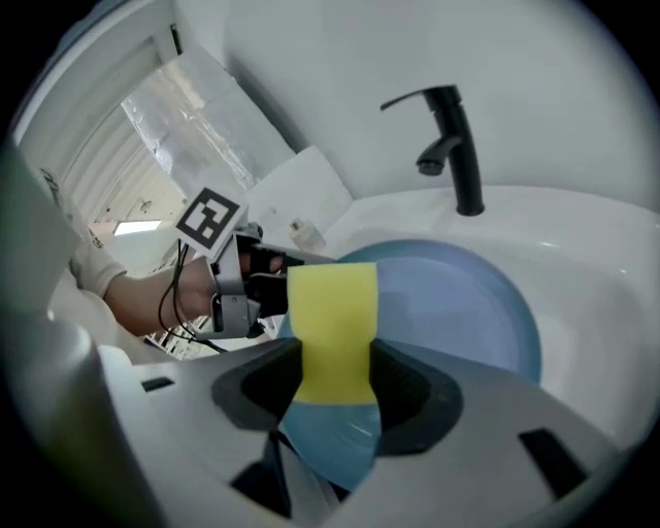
Find the distance between the yellow rectangular sponge scrubber @ (x=333, y=308) and the camera. Roughly is fine.
Answer: around 96 mm
Camera distance of the point at (x=308, y=368)? Roughly is fine.
Answer: around 92 mm
How far away from the viewer does the point at (x=406, y=203) sit? Roughly is fine.
Answer: around 306 mm
